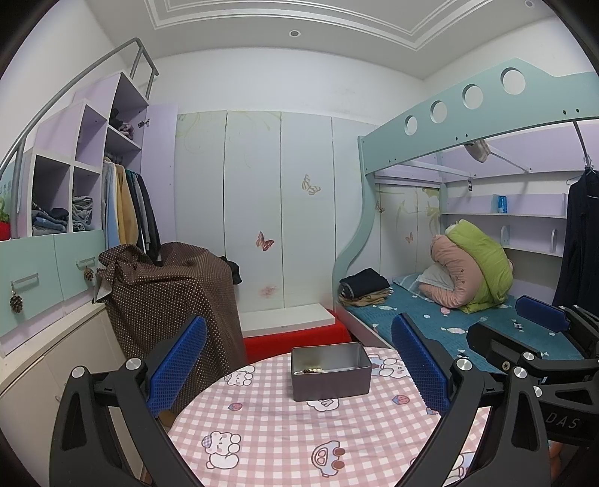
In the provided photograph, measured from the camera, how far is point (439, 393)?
0.059 m

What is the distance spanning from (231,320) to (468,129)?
4.778 ft

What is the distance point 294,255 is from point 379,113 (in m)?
1.480

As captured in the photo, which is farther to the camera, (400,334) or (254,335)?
(254,335)

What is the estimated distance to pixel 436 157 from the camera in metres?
1.848

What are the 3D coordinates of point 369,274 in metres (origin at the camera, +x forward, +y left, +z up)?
(1.641, -0.504, -0.169)

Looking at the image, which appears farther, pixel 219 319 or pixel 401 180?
pixel 401 180

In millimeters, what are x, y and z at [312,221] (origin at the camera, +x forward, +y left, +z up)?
(1688, -87, 211)

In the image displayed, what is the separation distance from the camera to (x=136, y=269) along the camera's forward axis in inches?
31.89

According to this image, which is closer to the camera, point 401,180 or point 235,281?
point 235,281

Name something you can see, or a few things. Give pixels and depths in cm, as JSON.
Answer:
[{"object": "round table", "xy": [270, 431], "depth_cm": 29.0}, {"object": "wardrobe", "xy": [258, 210], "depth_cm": 158.6}, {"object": "grey tin box", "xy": [331, 378], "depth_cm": 36.0}]

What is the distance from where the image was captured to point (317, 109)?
1.602 m

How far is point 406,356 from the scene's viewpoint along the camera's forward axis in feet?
0.294

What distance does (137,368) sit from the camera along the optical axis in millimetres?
62

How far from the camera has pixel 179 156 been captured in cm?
138.9

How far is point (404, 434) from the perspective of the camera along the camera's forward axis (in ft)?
0.817

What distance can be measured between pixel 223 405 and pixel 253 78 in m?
1.998

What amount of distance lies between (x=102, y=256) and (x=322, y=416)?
3.423 feet
